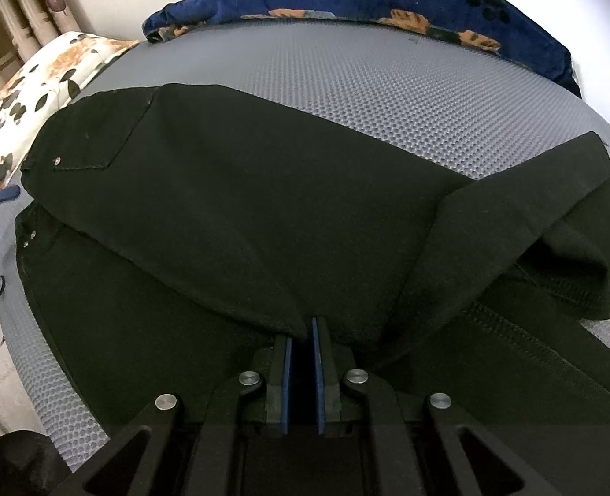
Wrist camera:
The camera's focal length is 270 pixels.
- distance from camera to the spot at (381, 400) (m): 0.06
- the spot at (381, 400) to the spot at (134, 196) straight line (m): 0.18
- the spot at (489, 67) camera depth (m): 0.22
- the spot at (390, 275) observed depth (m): 0.12
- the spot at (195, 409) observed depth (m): 0.06
